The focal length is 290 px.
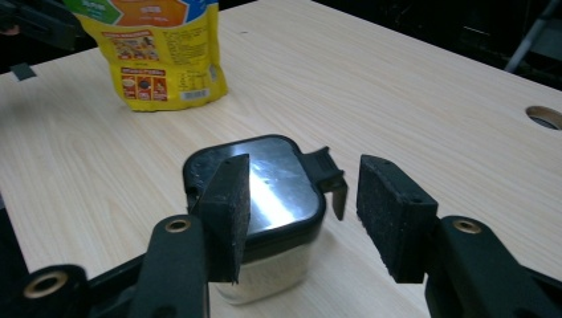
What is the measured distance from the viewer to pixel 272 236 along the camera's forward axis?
0.146 metres

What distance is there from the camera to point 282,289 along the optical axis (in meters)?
0.204

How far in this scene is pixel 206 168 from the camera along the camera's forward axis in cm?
17.7

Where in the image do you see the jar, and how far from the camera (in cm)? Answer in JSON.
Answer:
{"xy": [261, 213], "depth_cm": 15.4}

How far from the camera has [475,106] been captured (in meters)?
0.370

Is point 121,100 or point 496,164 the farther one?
point 121,100

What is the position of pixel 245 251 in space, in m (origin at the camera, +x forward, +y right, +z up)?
(0.144, -0.017, -0.046)

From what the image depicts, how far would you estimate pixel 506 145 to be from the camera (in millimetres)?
321

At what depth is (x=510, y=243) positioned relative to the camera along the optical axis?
0.782ft

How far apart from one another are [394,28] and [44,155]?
190.3cm

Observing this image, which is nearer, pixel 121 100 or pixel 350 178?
pixel 350 178

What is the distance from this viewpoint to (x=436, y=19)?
5.176 feet

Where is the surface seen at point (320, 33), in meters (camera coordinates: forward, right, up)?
(0.512, 0.071, 0.223)

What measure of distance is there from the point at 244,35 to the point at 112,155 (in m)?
0.313

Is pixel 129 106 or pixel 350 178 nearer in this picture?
pixel 350 178

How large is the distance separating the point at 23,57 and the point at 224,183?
526 mm

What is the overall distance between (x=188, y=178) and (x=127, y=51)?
0.214 metres

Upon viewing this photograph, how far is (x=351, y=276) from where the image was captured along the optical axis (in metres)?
0.216
